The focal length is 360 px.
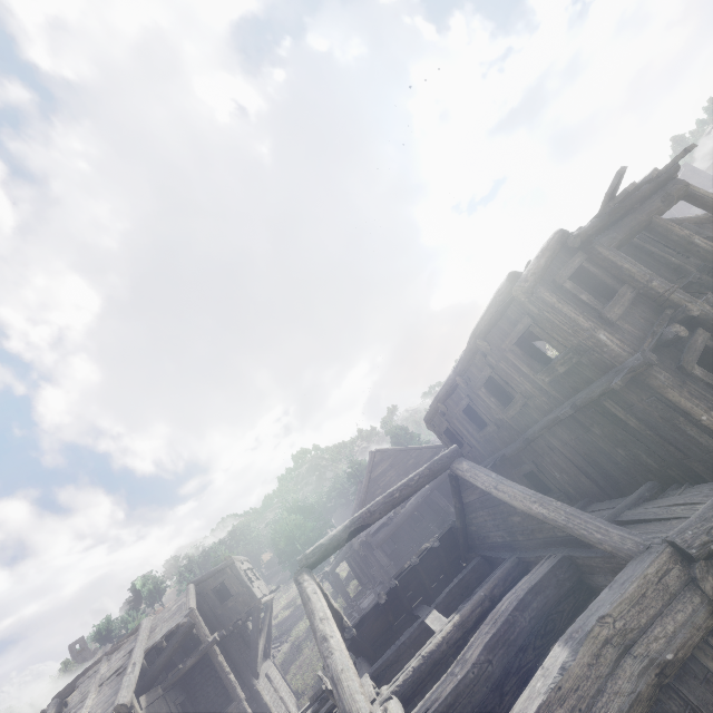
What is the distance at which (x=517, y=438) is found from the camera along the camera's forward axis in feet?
35.8

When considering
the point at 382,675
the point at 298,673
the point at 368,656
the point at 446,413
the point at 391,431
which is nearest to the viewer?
the point at 382,675

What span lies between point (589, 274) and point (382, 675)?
1114cm

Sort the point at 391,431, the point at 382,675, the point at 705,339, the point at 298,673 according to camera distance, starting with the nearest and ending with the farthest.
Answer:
the point at 705,339 → the point at 382,675 → the point at 298,673 → the point at 391,431

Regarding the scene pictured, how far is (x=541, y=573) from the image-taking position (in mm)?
6652

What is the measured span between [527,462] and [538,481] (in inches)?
39.6

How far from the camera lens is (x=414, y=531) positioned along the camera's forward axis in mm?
21422

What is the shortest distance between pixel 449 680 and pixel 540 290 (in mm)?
7521

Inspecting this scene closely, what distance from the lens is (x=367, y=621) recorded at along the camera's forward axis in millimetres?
10414

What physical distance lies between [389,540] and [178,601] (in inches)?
575

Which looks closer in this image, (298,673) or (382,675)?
(382,675)

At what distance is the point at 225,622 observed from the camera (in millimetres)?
19141

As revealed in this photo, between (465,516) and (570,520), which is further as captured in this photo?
(465,516)

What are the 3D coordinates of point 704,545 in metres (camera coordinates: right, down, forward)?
(4.61, 2.50, 4.72)

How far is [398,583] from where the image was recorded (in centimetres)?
1070

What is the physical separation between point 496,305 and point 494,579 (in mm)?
6502

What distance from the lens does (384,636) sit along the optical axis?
1140 centimetres

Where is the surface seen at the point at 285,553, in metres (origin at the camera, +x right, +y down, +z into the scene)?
(-9.92, 27.56, 49.97)

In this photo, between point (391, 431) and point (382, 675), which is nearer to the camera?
point (382, 675)

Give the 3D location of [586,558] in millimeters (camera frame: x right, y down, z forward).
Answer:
(3975, 3494, 6160)

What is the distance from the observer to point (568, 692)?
160 inches

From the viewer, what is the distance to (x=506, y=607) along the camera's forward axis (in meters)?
6.52

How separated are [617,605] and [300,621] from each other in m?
41.9
